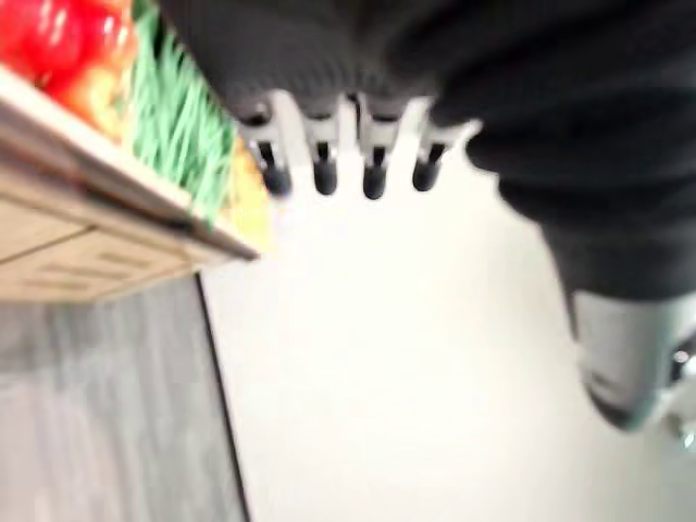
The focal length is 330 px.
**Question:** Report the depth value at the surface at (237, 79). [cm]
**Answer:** 8 cm, roughly.

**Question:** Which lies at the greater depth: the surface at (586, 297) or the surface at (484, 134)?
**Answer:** The surface at (586, 297) sits farther back.

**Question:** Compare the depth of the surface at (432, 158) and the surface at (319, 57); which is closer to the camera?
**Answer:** The surface at (319, 57) is nearer.

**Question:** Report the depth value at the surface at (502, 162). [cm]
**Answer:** Approximately 7 cm.

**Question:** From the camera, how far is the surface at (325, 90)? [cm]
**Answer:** Roughly 8 cm from the viewpoint.

